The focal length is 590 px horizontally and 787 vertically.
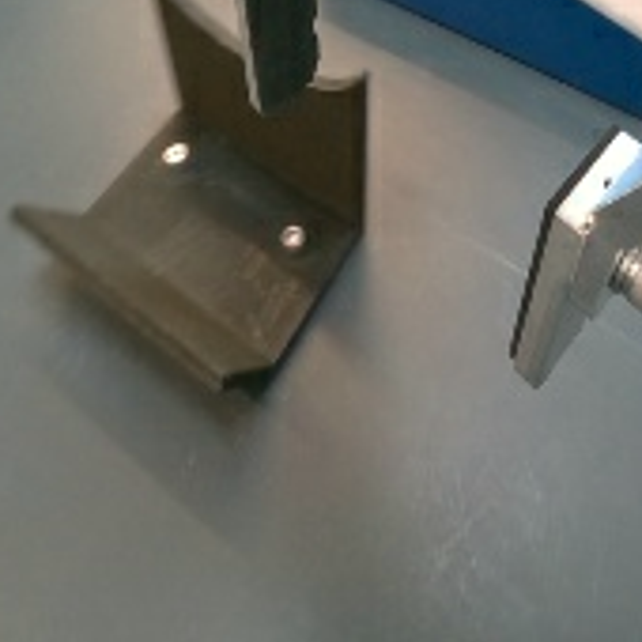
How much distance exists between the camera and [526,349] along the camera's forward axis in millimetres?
124

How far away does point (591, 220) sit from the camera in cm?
9.9

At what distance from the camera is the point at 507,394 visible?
0.842ft

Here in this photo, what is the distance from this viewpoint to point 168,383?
26.9cm

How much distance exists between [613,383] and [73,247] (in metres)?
0.242

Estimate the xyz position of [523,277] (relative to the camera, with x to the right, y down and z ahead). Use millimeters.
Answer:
(100, -16, 283)

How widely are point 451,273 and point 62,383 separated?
18.3cm

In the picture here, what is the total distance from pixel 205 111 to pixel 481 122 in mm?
153

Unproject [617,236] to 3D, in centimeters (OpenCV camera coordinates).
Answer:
(5.1, -1.1, 9.8)

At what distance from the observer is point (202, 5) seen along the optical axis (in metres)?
0.383

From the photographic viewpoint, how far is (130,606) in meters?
0.230

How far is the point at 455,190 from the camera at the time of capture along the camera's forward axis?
0.308 m

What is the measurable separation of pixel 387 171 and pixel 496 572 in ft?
0.541

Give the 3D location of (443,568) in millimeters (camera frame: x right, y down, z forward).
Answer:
(48, 73, 228)

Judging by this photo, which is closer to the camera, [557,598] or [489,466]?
[557,598]

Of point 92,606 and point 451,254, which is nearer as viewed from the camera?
point 92,606

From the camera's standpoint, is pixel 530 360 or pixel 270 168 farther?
pixel 270 168

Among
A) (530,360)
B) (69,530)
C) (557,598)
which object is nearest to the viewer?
(530,360)

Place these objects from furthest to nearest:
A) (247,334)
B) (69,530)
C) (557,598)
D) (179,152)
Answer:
(179,152) > (247,334) > (69,530) > (557,598)

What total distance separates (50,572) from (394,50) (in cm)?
27.5

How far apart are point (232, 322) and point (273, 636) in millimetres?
103

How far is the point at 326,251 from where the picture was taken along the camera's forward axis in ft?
0.939

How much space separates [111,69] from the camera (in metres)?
0.359
